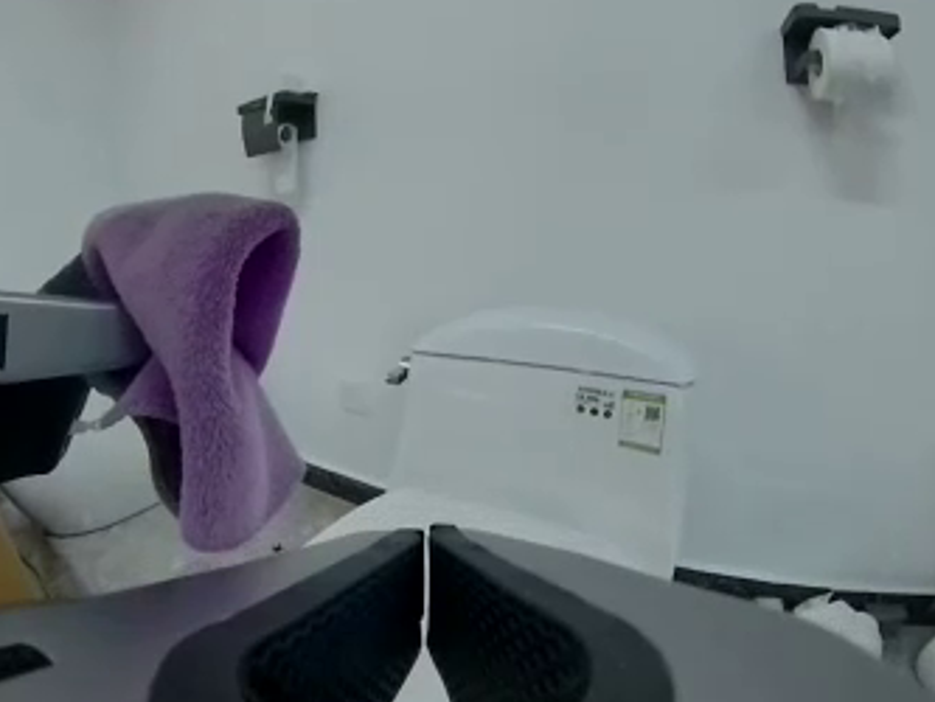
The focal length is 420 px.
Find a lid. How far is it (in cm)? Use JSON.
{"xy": [596, 343], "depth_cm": 46.9}
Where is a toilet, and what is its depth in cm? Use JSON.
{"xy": [546, 425], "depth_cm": 50.0}
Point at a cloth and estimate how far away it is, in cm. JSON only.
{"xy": [195, 270], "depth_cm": 9.9}
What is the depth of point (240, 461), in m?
0.102
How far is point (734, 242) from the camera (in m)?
0.588
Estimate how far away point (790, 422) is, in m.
0.589
